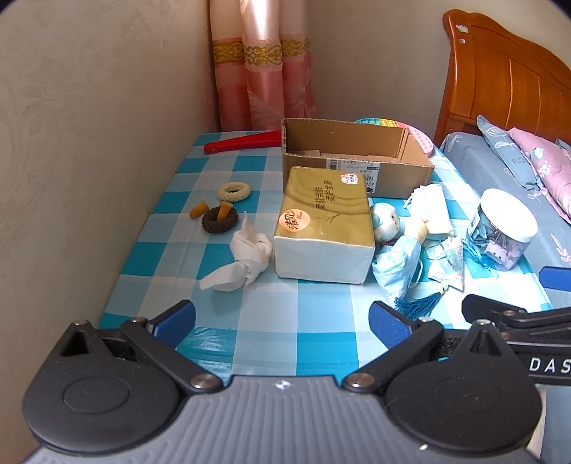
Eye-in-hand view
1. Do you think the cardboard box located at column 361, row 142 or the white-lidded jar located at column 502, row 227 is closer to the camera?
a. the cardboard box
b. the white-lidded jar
b.
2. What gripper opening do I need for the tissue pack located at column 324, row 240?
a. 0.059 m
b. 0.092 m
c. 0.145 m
b.
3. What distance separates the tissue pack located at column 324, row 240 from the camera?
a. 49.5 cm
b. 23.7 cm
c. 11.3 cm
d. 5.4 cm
b.
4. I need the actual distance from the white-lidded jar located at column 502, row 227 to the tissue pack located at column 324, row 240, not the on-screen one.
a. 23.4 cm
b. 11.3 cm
a.
